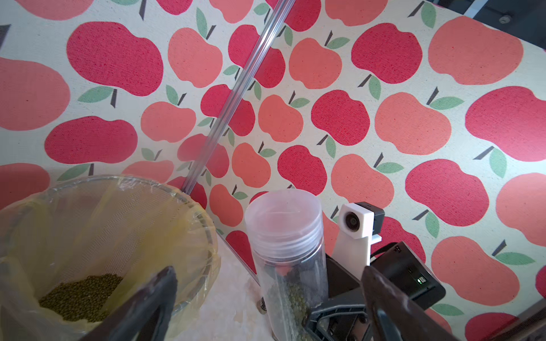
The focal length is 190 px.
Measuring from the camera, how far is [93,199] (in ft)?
0.998

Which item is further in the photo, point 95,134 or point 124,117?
point 124,117

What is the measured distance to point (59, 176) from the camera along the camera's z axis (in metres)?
0.463

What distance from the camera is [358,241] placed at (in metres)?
0.210

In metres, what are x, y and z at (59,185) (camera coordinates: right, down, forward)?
(-0.282, 0.023, 0.256)

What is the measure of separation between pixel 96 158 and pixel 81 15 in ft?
1.014

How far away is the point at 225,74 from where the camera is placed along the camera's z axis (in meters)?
0.683

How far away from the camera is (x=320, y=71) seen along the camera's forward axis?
63.4 cm

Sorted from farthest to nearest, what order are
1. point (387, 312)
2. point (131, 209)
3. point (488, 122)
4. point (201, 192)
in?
point (201, 192) → point (488, 122) → point (131, 209) → point (387, 312)

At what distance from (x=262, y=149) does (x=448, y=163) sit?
1.822ft

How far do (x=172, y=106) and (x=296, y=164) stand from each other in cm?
44.0

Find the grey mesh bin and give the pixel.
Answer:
(146, 184)

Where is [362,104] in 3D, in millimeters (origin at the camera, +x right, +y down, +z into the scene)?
(284, -178, 584)

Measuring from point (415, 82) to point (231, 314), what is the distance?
31.26 inches

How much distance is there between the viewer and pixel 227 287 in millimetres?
597

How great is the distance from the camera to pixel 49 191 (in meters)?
0.243

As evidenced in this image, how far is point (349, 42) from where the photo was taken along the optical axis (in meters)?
0.595

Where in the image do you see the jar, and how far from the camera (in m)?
[287, 244], 0.132 m

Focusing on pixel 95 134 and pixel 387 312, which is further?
pixel 95 134
